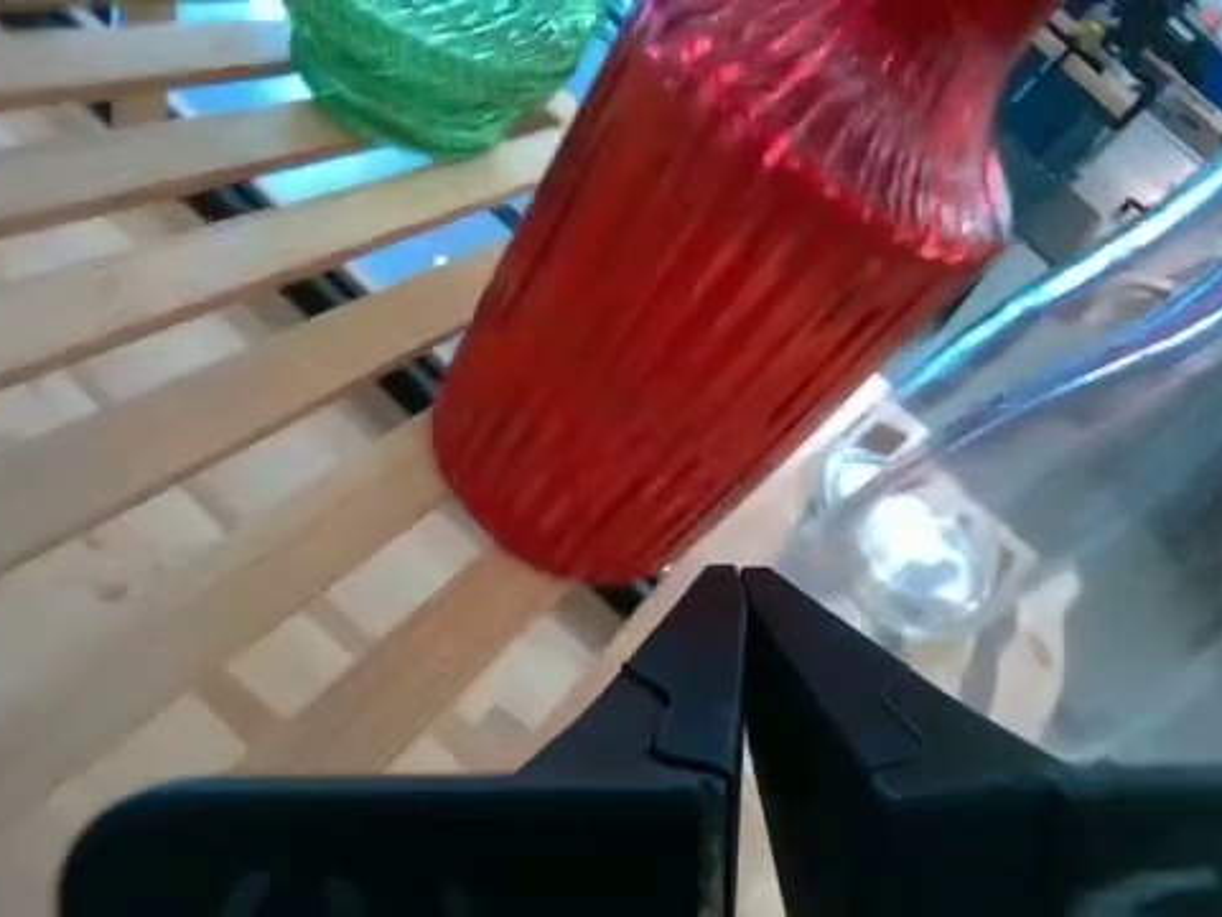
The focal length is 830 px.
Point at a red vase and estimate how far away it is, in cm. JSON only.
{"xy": [767, 225], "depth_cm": 9.7}
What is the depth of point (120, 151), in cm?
15.4
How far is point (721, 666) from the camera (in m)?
0.075
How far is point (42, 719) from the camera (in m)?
0.097
